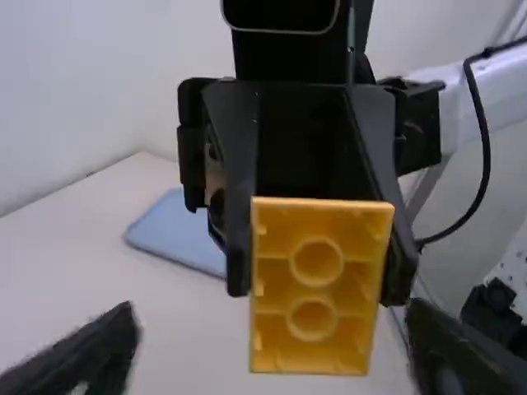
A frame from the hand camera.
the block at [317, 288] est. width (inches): 1.1
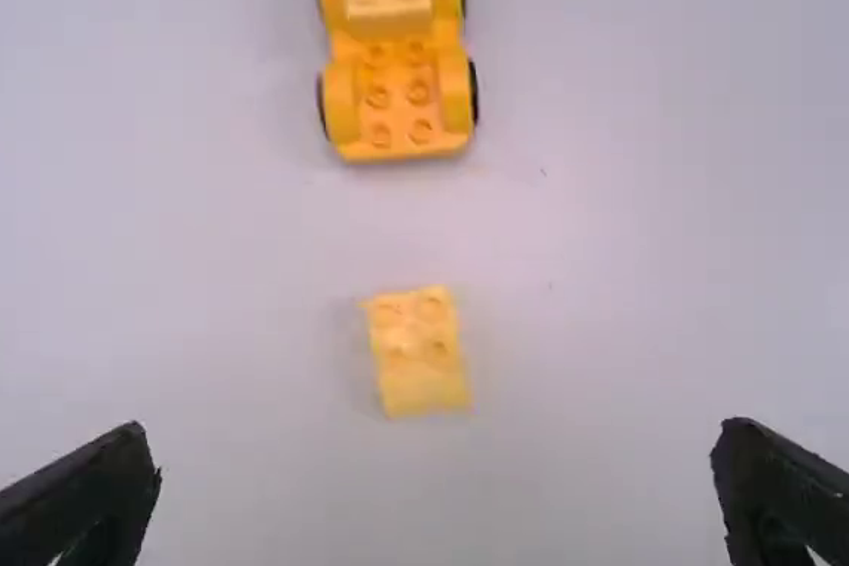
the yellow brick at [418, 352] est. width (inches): 1.3
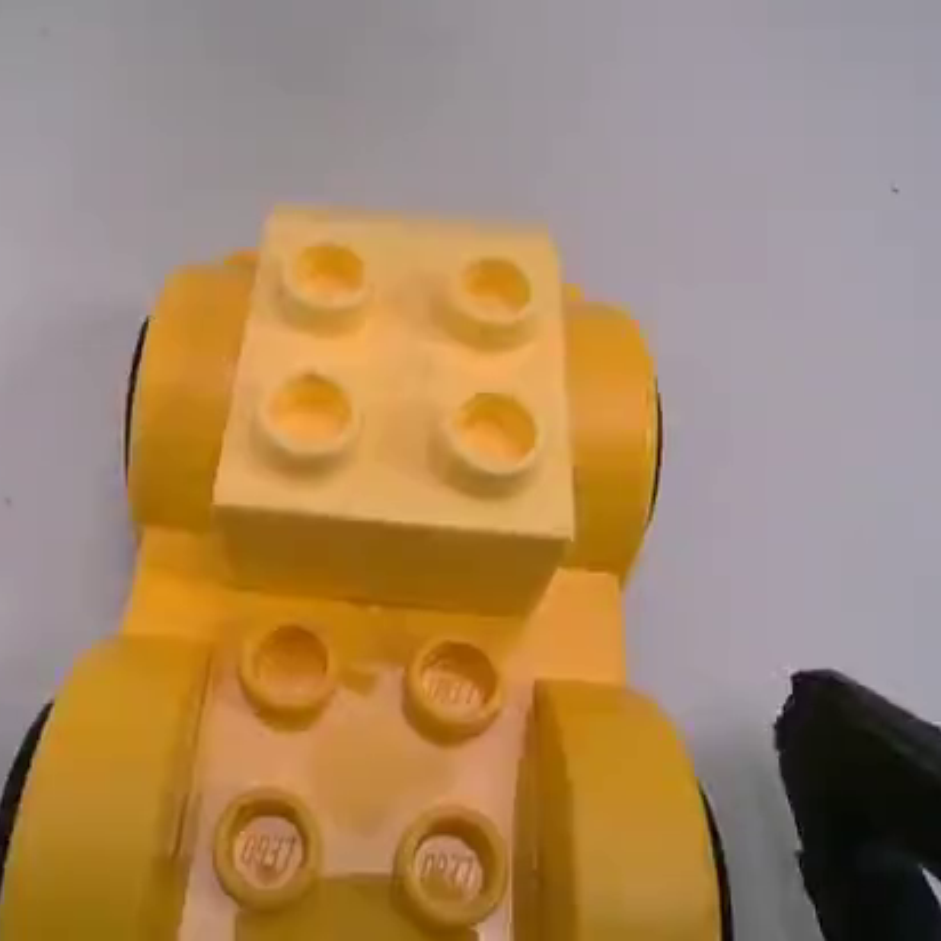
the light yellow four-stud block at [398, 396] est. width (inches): 1.3
